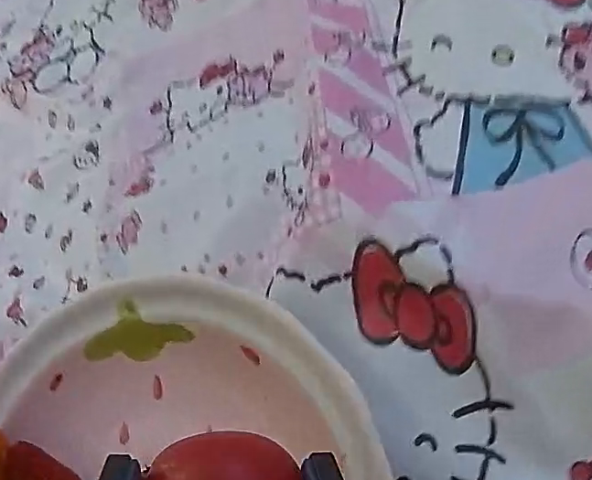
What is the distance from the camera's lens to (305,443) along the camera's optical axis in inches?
6.72

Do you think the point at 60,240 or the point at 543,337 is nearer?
the point at 543,337

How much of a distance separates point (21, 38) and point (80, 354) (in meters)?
0.29

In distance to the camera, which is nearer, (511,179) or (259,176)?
(511,179)

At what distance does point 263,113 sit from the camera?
0.783 feet

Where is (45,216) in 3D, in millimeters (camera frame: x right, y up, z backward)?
(-127, 15, -270)

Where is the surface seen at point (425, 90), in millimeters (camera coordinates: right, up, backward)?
(49, 57, -205)

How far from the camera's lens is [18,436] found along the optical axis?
0.21 m

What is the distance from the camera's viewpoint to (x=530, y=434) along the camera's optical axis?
142mm

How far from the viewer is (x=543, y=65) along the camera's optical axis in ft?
0.61

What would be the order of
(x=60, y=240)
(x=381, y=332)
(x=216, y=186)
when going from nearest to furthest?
(x=381, y=332) → (x=216, y=186) → (x=60, y=240)

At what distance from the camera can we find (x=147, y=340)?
21.0 cm

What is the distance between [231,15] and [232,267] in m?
0.16

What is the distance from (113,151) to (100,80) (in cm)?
6.9

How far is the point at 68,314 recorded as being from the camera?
21.6 centimetres

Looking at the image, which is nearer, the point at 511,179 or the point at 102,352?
the point at 511,179

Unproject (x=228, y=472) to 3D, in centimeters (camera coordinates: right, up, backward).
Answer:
(-1.3, -4.6, -10.5)

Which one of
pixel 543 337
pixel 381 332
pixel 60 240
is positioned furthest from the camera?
pixel 60 240

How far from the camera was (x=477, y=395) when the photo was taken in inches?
5.99

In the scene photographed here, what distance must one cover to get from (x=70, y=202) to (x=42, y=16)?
0.709ft

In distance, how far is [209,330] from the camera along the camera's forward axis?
197 millimetres

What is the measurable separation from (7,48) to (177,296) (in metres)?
0.31

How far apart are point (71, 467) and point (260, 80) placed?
19.0 centimetres
